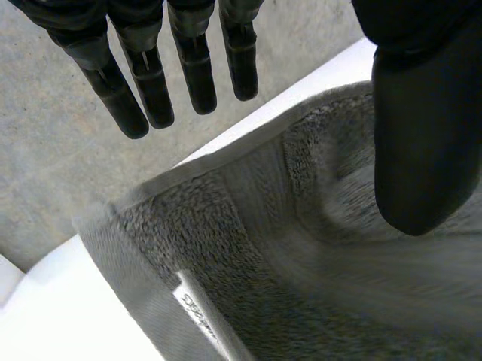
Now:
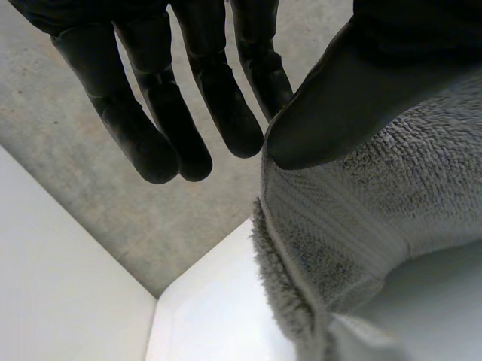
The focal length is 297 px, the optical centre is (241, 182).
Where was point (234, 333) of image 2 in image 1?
out of view
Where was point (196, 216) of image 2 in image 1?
[89, 163]
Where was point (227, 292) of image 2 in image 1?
[96, 279]
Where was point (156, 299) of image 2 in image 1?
[23, 273]
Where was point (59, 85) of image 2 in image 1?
out of view
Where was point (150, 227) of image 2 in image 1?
[15, 173]
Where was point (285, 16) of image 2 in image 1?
out of view
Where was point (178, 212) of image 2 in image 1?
[61, 155]
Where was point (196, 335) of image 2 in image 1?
[27, 351]
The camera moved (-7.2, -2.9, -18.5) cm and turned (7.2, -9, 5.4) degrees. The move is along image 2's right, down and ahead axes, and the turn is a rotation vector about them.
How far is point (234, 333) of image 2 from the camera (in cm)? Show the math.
In image 1: out of view, so can't triangulate
Depth ≈ 40.9 cm
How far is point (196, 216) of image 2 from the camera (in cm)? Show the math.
In image 1: (89, 163)
Lens distortion: small
With the camera's turn undone = (89, 163) rotated by (-7.2, 9, -5.4) degrees = (144, 212)
Shift in x = 144 - 196 = -52 px
Pixels from centre = 144 - 241 = -97 px
Depth = (focal length * move right - pixels from centre * move ahead) / shift = (297 * (-7.2) - (-97) * (-18.5)) / (-52) = (-2138.4 - 1794.5) / (-52) = -3932.9 / (-52) = 75.6 cm
